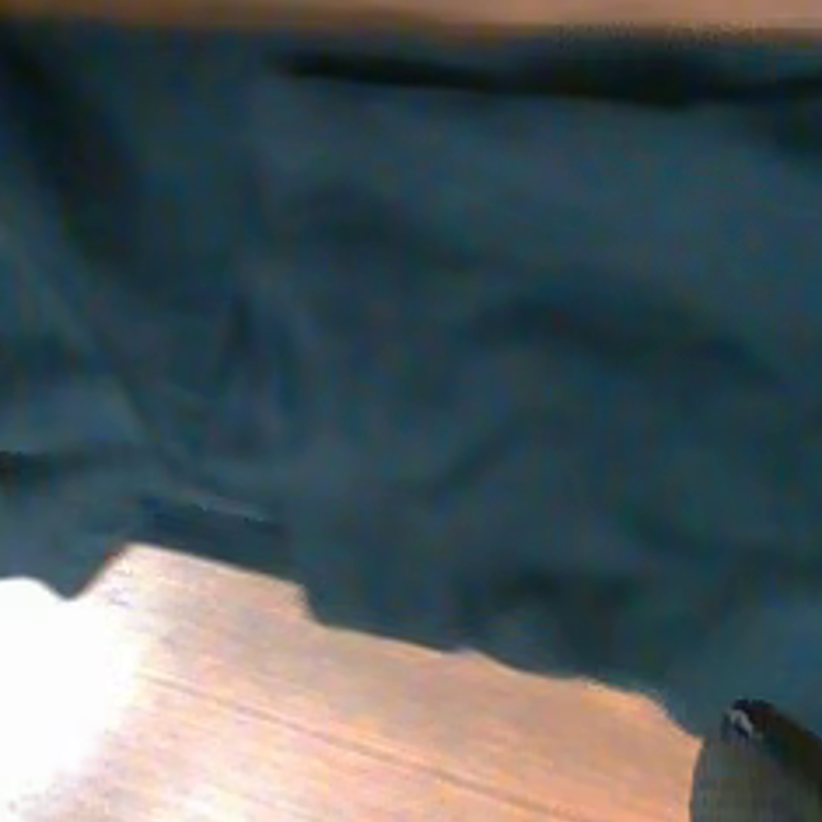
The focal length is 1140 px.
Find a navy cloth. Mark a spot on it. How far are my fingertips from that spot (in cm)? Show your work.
Where the fingertips would meet: pixel (316, 757), depth ≈ 9.5 cm
Navy cloth: pixel (512, 330), depth ≈ 25.5 cm
Forward = object depth - fingertip depth = 25.5 - 9.5 = 16.0 cm
Right of the fingertips ≈ 4.4 cm
Down from the fingertips ≈ -3.7 cm
Distance = √(forward² + right² + down²) = √(16.0² + 4.4² + (-3.7)²) = 17.0 cm
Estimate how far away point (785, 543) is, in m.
0.23
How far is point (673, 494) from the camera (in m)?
0.24
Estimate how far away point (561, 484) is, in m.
0.25
